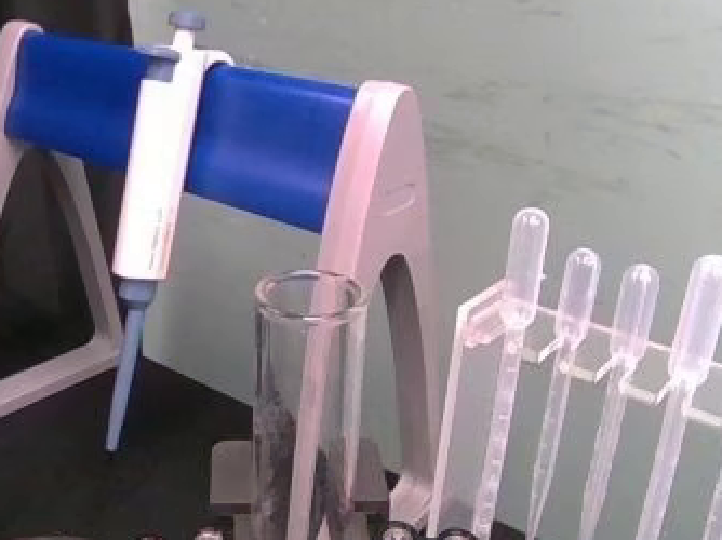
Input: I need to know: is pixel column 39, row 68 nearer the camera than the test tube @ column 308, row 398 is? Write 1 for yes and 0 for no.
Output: 0
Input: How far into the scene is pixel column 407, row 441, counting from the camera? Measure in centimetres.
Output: About 53.2 centimetres from the camera.
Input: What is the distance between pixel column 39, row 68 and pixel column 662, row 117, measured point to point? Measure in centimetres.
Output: Around 48.1 centimetres, point to point.
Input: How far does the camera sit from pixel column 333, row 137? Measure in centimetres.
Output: The camera is 39.2 centimetres from pixel column 333, row 137.
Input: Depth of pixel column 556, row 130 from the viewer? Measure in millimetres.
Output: I'd say 753 millimetres.
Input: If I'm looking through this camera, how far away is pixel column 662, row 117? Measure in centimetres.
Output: Depth: 70.6 centimetres.
